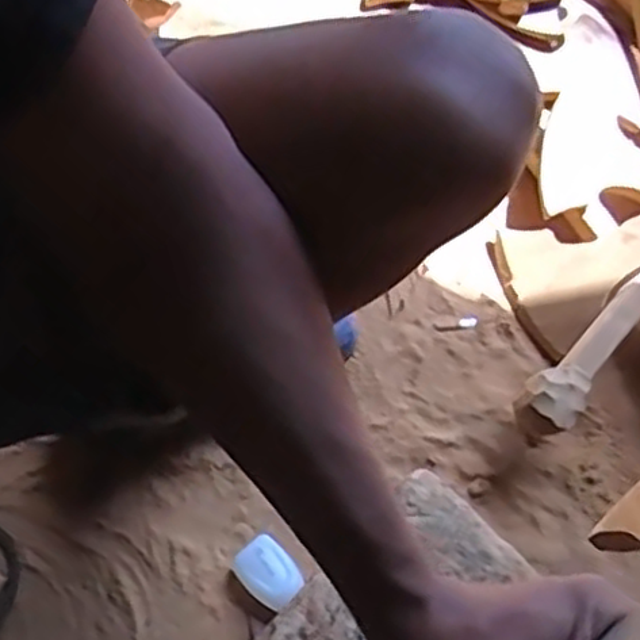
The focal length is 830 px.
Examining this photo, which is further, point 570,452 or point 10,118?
point 570,452

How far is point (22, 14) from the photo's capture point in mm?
244

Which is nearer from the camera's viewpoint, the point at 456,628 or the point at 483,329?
the point at 456,628

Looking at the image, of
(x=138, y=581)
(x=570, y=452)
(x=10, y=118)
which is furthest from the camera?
(x=570, y=452)

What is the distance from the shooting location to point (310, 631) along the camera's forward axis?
21.52 inches

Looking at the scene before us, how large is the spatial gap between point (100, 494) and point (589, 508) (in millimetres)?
442

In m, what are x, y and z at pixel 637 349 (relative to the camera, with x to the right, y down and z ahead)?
(0.301, 0.029, 0.806)

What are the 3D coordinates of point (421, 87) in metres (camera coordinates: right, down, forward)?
(0.039, -0.090, 0.331)

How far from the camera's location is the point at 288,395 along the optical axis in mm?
338

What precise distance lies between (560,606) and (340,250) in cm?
18.5

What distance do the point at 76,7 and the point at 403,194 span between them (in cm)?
15.4

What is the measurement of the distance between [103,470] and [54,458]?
45mm

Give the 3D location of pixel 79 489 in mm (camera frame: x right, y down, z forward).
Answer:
(-212, 149, 717)

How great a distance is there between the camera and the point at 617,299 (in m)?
0.772

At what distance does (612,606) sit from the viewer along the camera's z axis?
0.357m

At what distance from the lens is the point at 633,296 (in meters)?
0.774

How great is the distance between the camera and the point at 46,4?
24.7 cm

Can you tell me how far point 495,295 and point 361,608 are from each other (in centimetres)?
52.0

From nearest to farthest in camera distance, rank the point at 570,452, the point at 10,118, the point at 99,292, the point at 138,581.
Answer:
the point at 10,118 → the point at 99,292 → the point at 138,581 → the point at 570,452

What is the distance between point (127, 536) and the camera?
70.6cm

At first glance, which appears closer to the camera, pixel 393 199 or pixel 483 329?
pixel 393 199

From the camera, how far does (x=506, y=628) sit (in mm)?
351

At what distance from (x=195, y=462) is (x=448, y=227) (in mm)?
445
